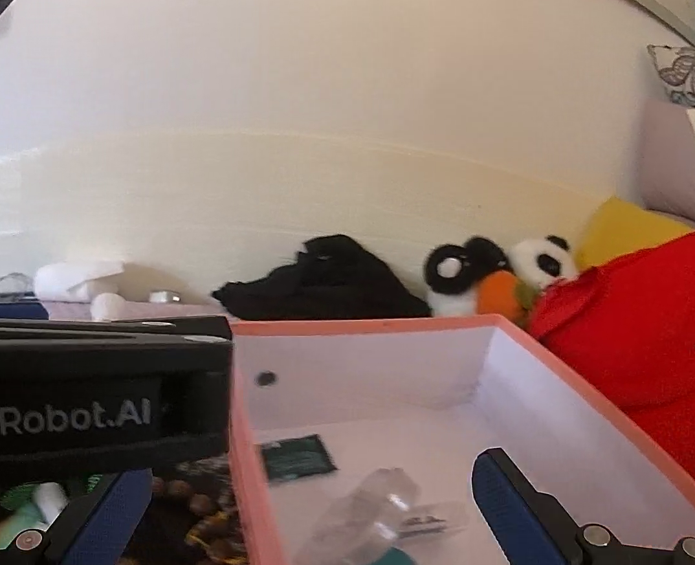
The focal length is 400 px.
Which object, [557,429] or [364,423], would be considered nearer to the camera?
[557,429]

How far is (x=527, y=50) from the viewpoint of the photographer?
607 millimetres

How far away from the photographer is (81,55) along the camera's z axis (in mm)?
565

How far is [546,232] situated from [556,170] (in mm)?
125

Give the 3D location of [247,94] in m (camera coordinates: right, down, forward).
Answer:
(-0.164, -0.334, 0.625)

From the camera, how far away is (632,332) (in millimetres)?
361

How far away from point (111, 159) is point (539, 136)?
2.638ft

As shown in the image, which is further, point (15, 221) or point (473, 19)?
point (15, 221)

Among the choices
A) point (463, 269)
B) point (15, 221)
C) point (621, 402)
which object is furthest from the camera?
point (15, 221)

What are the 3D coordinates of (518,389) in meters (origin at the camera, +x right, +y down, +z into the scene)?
(0.189, 0.110, 0.397)

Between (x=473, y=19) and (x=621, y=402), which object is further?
(x=473, y=19)

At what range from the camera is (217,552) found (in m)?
0.23

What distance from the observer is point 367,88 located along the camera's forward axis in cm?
63.4

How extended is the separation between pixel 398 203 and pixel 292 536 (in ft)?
1.86

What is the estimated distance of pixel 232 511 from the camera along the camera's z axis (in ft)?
0.91

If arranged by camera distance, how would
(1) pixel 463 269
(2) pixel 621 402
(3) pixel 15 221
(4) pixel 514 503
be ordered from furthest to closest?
(3) pixel 15 221 → (1) pixel 463 269 → (2) pixel 621 402 → (4) pixel 514 503

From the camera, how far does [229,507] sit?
28.1cm

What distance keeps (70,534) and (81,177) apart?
796mm

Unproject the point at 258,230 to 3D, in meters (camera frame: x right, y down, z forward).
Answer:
(-0.158, -0.096, 0.701)

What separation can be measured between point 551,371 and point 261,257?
0.53 m

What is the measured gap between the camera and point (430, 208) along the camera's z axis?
70.2cm

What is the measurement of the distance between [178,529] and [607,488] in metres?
0.37

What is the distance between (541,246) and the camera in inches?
24.49
